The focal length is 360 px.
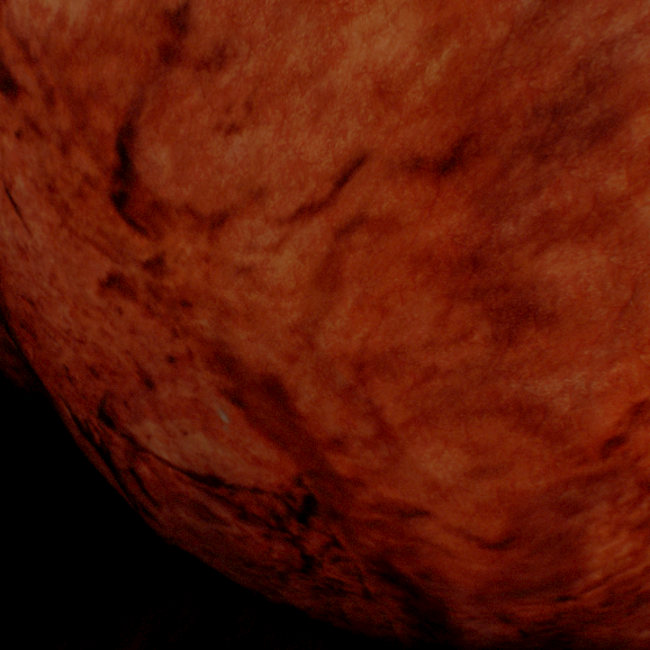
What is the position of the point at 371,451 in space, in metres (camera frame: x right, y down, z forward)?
(0.30, 0.80, 2.30)

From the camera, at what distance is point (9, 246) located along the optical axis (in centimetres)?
419

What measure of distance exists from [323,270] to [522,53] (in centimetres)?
131

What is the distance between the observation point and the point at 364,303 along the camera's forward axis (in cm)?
200

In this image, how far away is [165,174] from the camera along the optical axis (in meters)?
2.37

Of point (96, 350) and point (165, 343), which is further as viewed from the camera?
point (96, 350)

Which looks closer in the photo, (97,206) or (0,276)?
(97,206)

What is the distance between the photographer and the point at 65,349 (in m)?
4.35

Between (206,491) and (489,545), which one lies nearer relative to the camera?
(489,545)

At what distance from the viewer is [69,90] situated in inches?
102

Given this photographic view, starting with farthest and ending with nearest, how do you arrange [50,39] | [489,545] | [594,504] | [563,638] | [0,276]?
[0,276]
[563,638]
[50,39]
[489,545]
[594,504]

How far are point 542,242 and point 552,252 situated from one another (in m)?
0.06

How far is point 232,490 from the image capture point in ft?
11.3

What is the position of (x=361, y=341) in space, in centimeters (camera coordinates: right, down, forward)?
(21, 9, 207)

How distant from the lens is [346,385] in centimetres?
220

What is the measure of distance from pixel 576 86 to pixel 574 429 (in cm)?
152

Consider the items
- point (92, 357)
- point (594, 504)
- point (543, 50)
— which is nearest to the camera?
point (543, 50)

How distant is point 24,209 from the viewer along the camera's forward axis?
360 cm

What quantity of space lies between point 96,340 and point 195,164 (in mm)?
2494

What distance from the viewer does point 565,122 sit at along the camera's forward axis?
1436mm

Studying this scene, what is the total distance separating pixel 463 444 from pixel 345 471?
88cm

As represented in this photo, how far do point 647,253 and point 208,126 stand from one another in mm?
2314

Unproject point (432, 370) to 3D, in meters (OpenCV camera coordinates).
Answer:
(0.58, 0.24, 1.94)
